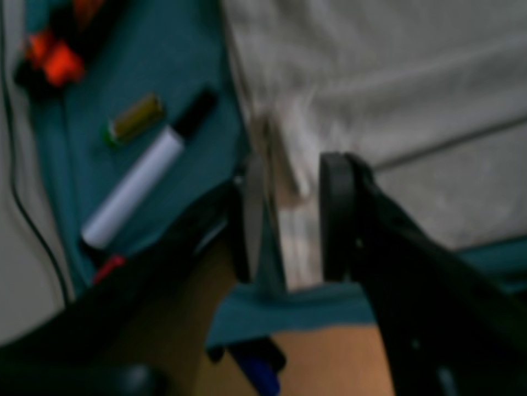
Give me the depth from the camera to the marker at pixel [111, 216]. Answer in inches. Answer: About 8.5 in.
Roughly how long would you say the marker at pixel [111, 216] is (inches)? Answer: About 5.7 in.
